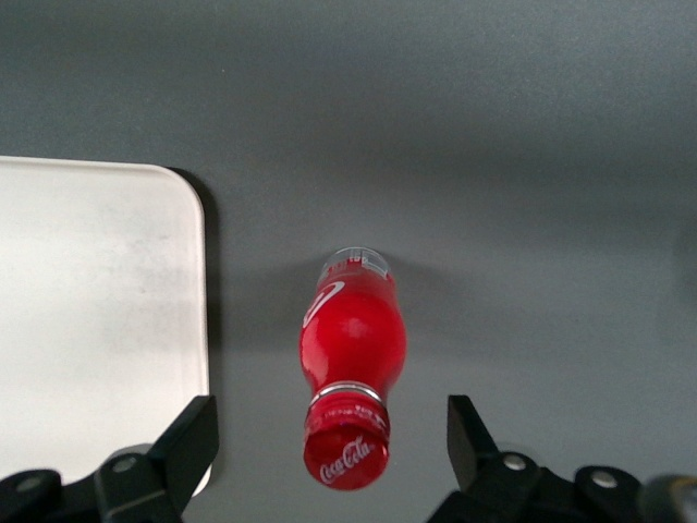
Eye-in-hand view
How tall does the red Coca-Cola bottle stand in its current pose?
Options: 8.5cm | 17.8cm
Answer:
17.8cm
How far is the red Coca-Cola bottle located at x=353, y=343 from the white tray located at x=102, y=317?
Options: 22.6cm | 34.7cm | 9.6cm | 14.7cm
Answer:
22.6cm
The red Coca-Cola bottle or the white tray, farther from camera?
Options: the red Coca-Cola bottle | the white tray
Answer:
the white tray
